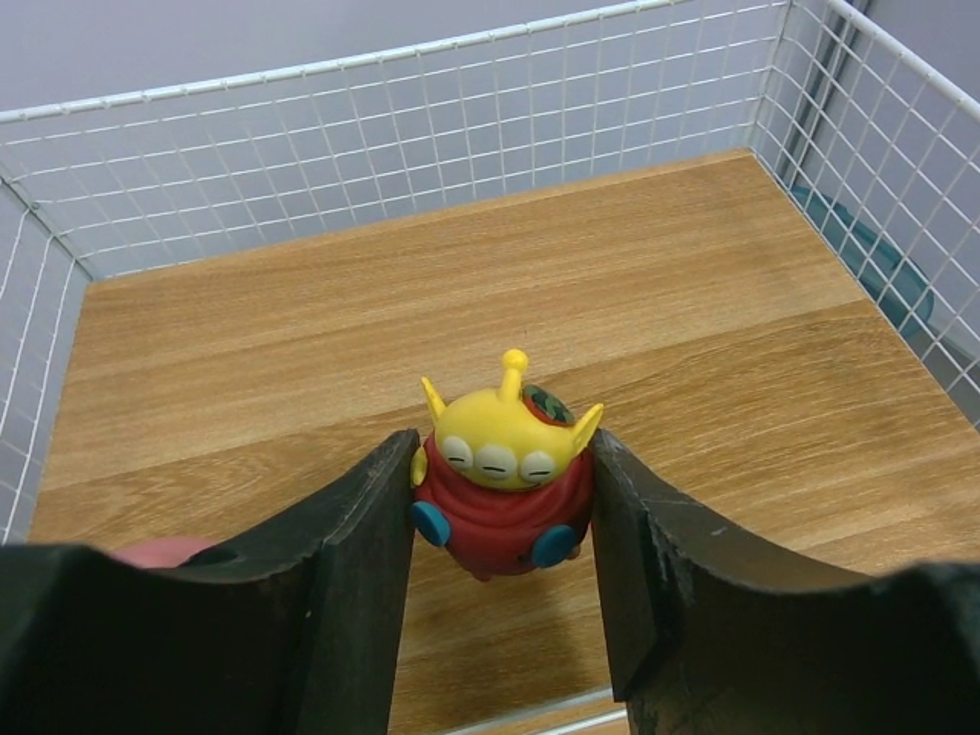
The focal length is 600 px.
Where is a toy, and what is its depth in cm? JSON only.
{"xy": [501, 467], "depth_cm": 11.5}
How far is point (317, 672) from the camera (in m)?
0.070
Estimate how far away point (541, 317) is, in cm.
21.8
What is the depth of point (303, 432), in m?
0.197
